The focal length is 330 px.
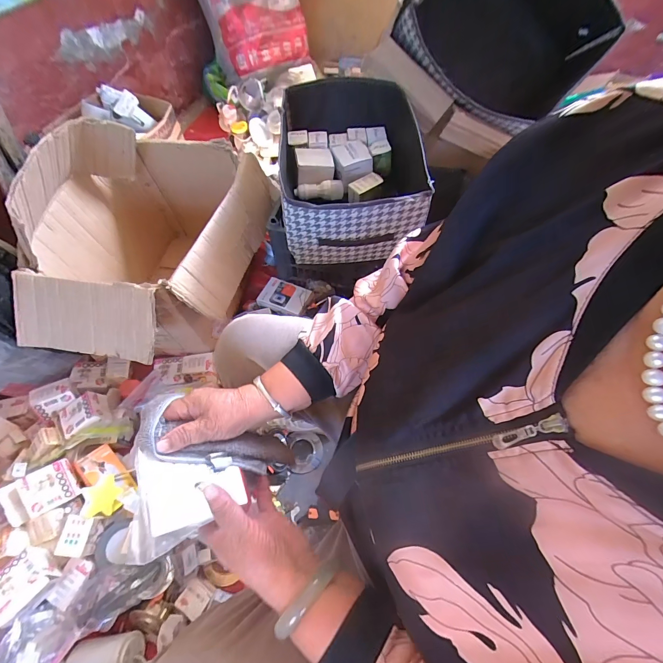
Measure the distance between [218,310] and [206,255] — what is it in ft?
0.400

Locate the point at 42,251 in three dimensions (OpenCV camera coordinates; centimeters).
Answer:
(-66.5, -18.4, 75.4)

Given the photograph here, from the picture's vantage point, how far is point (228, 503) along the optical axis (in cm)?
29.9

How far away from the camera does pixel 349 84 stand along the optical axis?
2.651 feet

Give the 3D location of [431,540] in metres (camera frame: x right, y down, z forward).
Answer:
(0.065, 0.136, 0.214)

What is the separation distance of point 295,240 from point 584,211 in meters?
0.574

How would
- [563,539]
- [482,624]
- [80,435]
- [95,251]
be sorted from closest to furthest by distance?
[563,539] → [482,624] → [80,435] → [95,251]

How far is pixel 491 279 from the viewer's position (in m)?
0.223

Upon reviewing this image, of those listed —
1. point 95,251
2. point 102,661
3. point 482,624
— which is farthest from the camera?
point 95,251

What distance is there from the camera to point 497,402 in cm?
19.8

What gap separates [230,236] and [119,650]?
2.678 ft

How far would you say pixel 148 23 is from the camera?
1.522 metres

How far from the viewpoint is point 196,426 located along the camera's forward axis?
34.6 centimetres

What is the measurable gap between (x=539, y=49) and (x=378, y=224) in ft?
2.476

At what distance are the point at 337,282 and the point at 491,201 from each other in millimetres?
767

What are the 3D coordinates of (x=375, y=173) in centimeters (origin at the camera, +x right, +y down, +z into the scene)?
(11.6, -41.5, 86.1)

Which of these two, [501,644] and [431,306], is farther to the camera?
[431,306]

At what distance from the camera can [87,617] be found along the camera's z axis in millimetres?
583

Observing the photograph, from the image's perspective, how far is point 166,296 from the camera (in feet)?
2.176

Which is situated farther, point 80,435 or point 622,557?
point 80,435

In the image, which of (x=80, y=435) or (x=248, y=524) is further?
(x=80, y=435)

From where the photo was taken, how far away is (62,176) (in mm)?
795

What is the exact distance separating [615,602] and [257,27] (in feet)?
6.960
